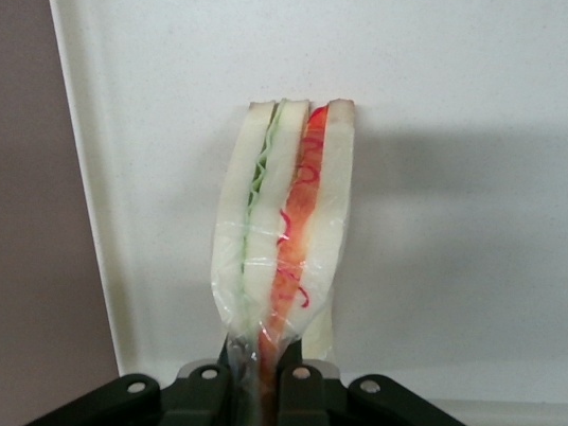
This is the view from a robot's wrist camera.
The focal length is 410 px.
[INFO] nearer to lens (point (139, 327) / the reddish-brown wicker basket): Not found
[INFO] range the wrapped sandwich wedge near (284, 258) to point (0, 99) (centimeters): 17.5
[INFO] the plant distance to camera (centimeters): No plant visible
